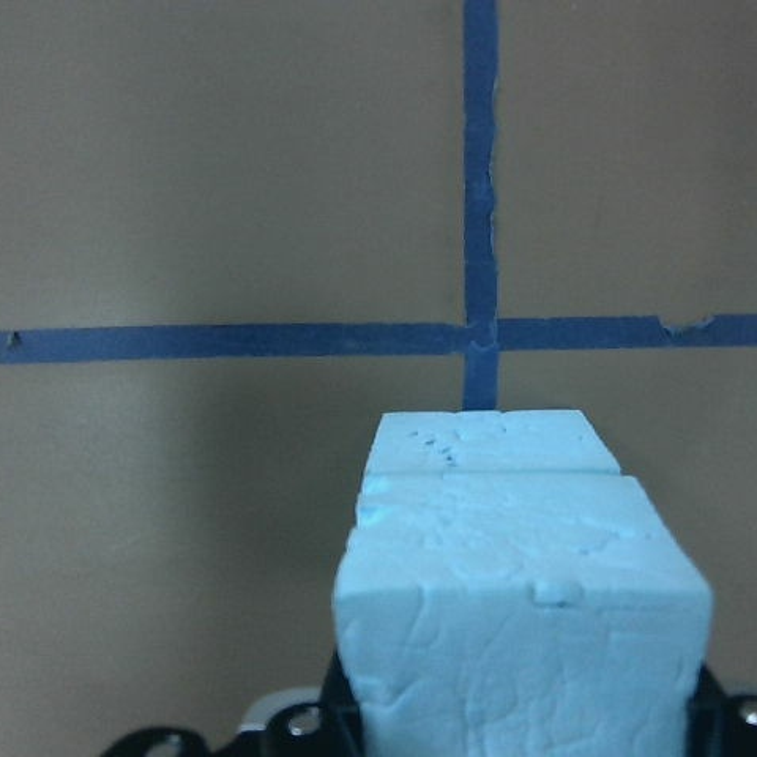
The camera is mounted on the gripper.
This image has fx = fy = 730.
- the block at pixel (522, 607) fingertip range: 4.9 cm
